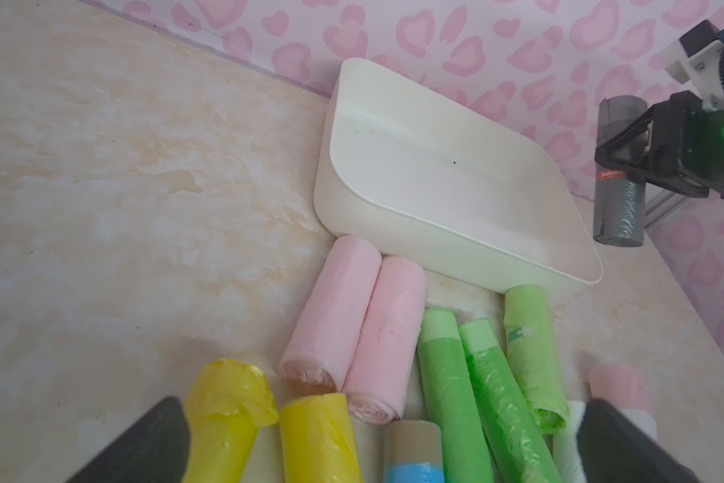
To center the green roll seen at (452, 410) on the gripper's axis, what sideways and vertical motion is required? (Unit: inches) Go 2.2 inches right and 7.9 inches down.
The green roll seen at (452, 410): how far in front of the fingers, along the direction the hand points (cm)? About 14.9 centimeters along the axis.
